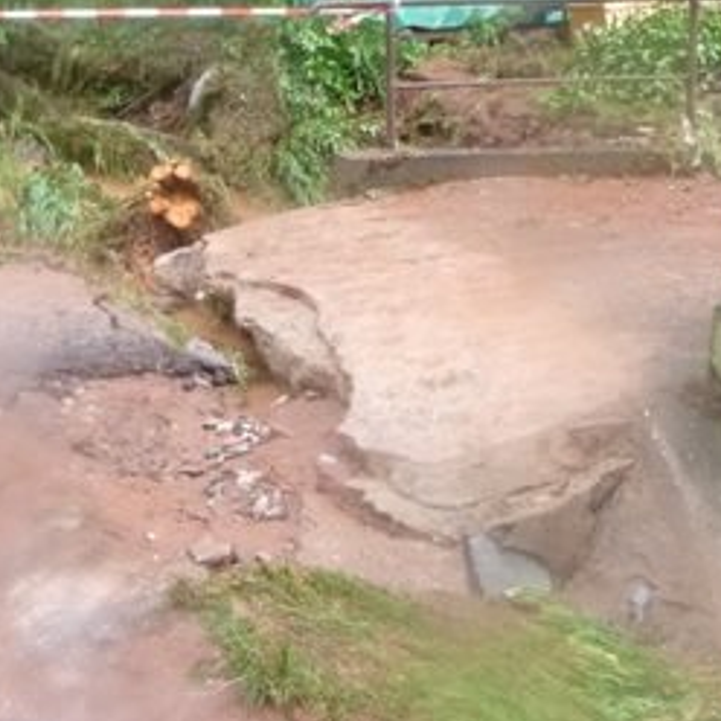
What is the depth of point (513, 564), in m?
4.69
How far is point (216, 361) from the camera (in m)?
6.40
